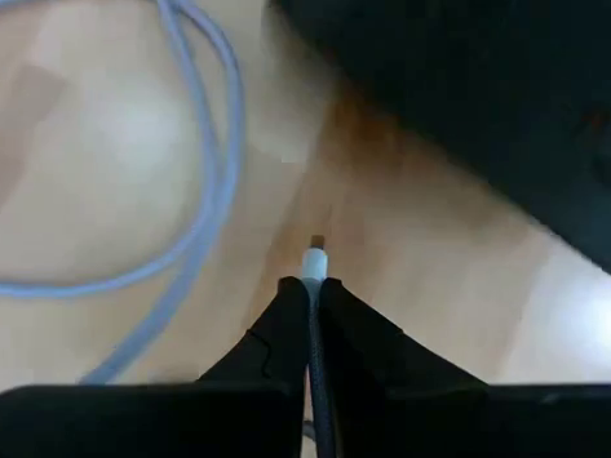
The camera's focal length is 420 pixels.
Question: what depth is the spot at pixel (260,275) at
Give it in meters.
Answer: 0.142m.

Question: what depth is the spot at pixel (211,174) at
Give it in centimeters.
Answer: 13.8cm.

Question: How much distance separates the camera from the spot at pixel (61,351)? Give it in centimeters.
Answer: 13.1cm.

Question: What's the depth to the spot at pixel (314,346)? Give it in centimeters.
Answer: 9.2cm.

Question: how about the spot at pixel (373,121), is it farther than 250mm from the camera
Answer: No.

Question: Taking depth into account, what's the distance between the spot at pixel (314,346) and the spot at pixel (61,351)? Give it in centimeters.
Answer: 9.1cm.

